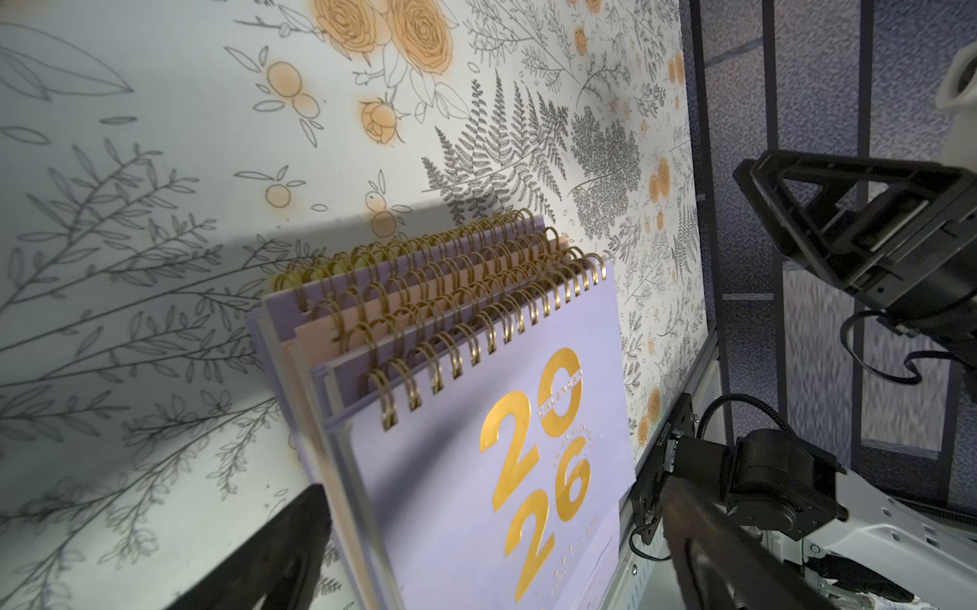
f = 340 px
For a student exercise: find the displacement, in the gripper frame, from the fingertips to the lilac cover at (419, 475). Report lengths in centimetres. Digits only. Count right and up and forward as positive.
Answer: -2.1, +0.3, +0.4
